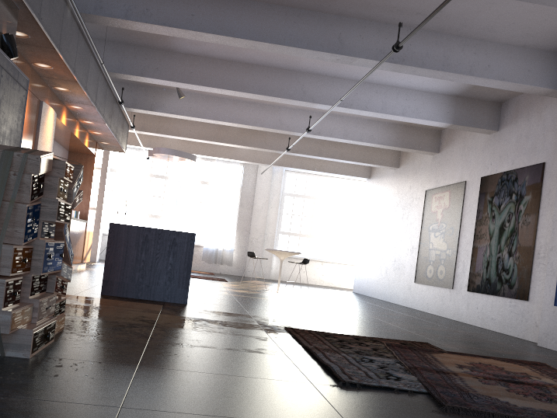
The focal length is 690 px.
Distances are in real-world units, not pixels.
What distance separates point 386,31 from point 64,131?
572 centimetres

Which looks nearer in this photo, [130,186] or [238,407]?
[238,407]

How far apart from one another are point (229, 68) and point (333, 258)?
12.9 meters

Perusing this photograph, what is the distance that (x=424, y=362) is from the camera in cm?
592

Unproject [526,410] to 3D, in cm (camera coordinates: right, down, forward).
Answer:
(152, 123, 415)

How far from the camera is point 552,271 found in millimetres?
9378

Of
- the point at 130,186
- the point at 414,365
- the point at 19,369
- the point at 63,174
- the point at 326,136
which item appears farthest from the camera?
the point at 130,186

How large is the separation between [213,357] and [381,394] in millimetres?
1289

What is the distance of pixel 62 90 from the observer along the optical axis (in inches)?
381

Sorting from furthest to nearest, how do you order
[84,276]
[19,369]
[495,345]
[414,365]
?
[84,276]
[495,345]
[414,365]
[19,369]

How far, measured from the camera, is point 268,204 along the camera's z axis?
914 inches

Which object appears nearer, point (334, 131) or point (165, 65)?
point (165, 65)

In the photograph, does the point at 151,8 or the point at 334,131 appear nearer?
the point at 151,8

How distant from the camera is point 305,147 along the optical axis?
17.8m

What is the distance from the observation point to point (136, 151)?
2272 centimetres

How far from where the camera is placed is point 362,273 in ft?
66.4

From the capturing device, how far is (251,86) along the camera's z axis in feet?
38.7

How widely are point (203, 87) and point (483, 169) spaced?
5.29 m

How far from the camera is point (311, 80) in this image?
470 inches

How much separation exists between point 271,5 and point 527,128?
4.88m

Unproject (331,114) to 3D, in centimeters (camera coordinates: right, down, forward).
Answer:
(113, -202, 1494)

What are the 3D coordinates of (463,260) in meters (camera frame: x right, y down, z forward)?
(3.50, 0.98, 13.01)

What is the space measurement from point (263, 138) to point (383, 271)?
4.68 metres
